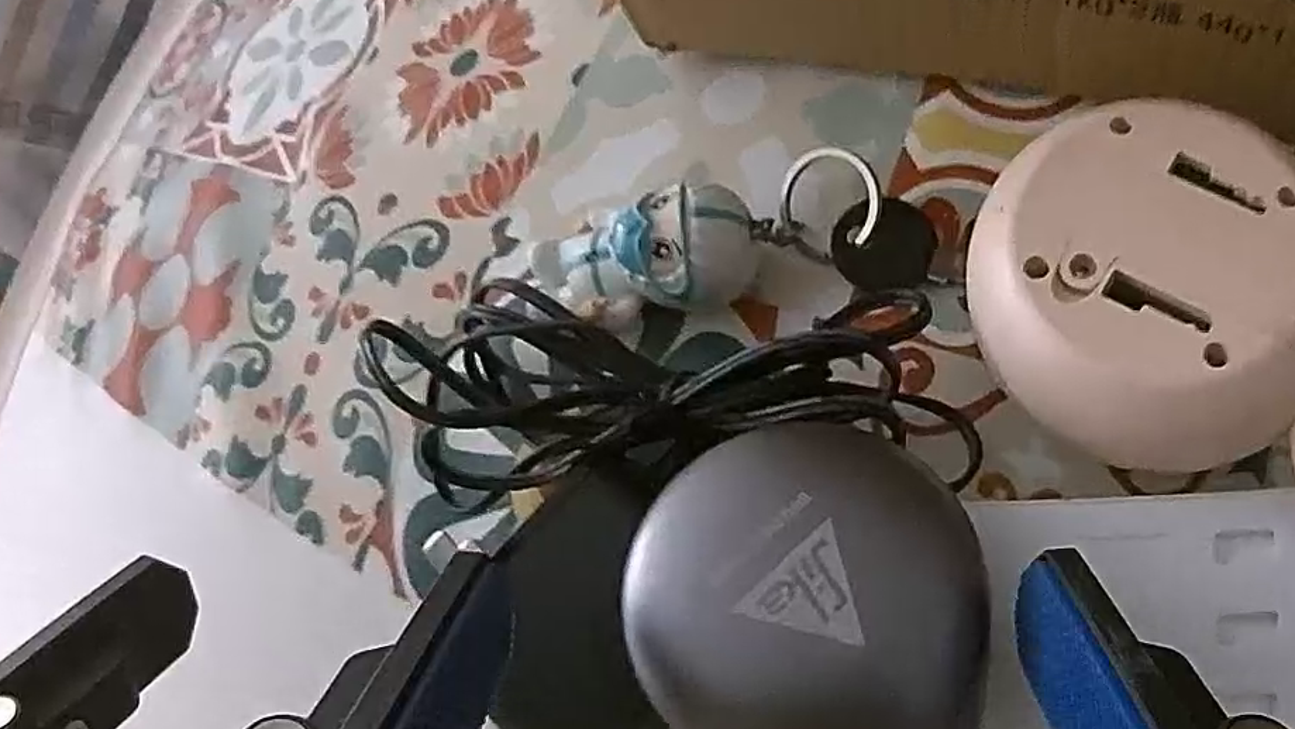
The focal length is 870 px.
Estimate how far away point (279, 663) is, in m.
0.190
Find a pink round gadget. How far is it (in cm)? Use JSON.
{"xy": [1167, 289], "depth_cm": 12.9}
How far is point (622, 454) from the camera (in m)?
0.155
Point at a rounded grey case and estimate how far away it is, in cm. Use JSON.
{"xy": [806, 588], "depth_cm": 11.5}
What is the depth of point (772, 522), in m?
0.121
